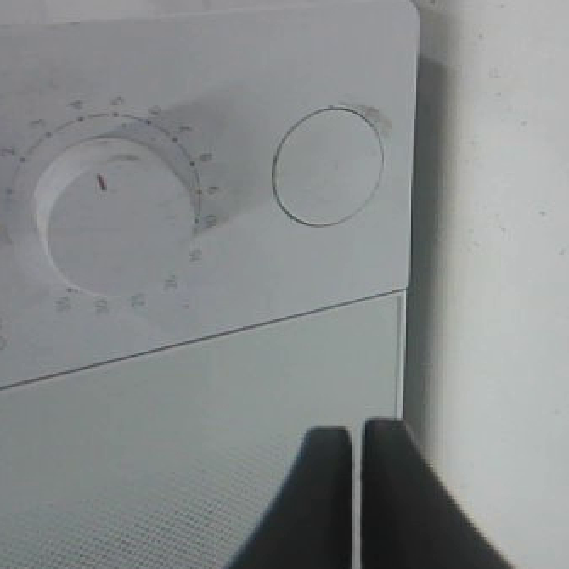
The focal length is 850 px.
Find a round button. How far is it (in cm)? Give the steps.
Location: (328, 163)
Edges: (328, 109), (328, 225)
Span in pixels = 225 - 109 = 116 px
Real span ≈ 3.4 cm
Depth = focal length * real span / span in pixels = 850 * 3.4 / 116 = 24.9 cm
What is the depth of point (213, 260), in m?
0.234
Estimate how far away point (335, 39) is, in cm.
22.6
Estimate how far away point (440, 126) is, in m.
0.266
